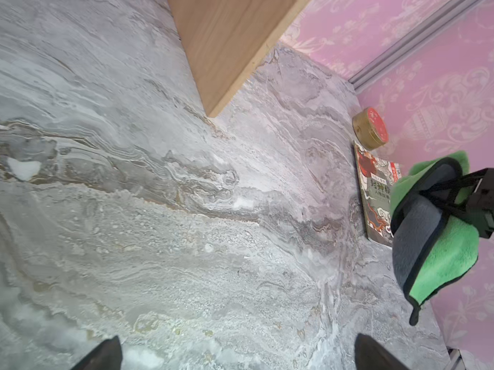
Query: How far is the green cloth at column 452, row 257 from the end of the gripper fingers?
Result: Around 0.336 m
